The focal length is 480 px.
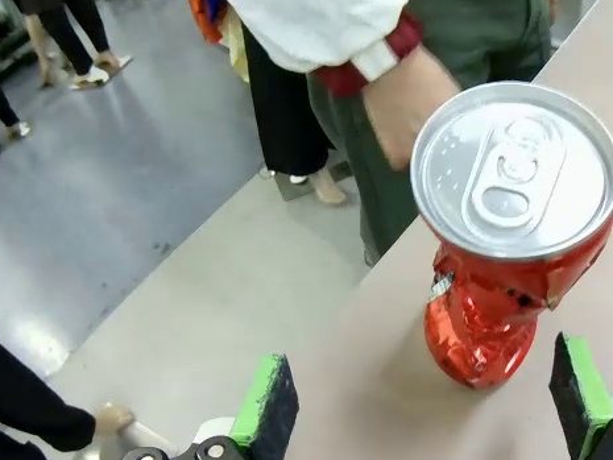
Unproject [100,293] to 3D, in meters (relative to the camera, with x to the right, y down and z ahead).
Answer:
(-0.619, 0.188, 1.338)

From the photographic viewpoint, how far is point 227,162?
1.604m

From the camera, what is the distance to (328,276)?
3.948 feet

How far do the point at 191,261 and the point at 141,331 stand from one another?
0.248m

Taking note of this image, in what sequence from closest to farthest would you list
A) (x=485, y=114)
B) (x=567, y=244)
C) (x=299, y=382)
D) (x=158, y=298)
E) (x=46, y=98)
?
1. (x=567, y=244)
2. (x=485, y=114)
3. (x=299, y=382)
4. (x=158, y=298)
5. (x=46, y=98)

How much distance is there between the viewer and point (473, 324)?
0.523ft

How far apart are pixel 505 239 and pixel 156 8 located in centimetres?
347.7

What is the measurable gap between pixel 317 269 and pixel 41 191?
1.305 meters

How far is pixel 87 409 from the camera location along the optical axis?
1092mm

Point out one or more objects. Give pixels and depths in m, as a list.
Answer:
- red can [513, 231]: 0.099 m

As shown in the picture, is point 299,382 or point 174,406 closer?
point 299,382

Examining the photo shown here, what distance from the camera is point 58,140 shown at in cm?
205.8

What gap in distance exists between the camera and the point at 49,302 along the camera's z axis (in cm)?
136.4

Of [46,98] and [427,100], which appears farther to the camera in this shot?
[46,98]

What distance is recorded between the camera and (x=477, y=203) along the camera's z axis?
4.08 inches

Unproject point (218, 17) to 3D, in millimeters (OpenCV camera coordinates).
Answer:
(-311, -726, 1515)

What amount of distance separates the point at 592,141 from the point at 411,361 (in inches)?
5.14

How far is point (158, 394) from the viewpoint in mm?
1085
